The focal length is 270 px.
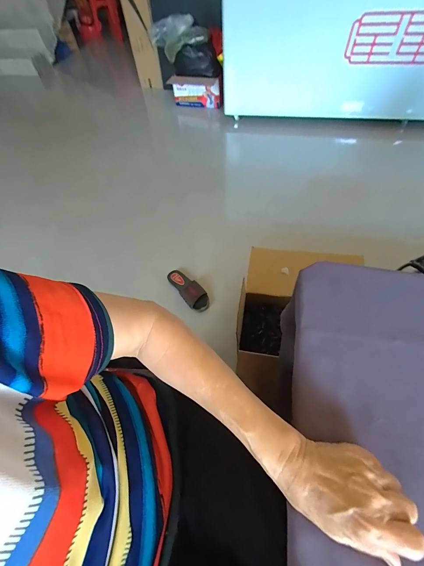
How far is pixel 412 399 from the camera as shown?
31.4 cm

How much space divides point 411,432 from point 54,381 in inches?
14.42

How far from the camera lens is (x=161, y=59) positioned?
2257mm

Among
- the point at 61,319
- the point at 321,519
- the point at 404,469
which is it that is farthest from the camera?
the point at 404,469

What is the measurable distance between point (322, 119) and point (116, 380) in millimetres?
2375

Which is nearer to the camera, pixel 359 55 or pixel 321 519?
pixel 321 519

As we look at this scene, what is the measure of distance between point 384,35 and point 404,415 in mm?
2041

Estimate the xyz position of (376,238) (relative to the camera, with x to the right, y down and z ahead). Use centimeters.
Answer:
(150.8, -40.2, 242.3)

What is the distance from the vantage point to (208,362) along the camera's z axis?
0.951ft

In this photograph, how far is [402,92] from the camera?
1707 millimetres

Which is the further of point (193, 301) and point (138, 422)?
point (193, 301)

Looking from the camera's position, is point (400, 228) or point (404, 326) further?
point (400, 228)

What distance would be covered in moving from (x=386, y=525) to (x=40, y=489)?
25.7cm

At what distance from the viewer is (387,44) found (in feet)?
4.94

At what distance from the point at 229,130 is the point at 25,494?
2.39m

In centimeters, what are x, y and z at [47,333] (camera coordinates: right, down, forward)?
(-11.7, 3.6, 18.9)

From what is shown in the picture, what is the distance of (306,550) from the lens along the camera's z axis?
24.7 cm

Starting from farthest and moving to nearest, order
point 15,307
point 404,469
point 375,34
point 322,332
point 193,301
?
point 375,34 → point 193,301 → point 322,332 → point 404,469 → point 15,307

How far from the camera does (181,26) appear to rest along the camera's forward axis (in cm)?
193.3

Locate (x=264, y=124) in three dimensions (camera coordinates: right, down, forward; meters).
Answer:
(0.415, -1.252, 2.101)

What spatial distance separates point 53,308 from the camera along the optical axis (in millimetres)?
195

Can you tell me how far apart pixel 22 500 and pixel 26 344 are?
87mm

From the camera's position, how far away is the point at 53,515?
161mm
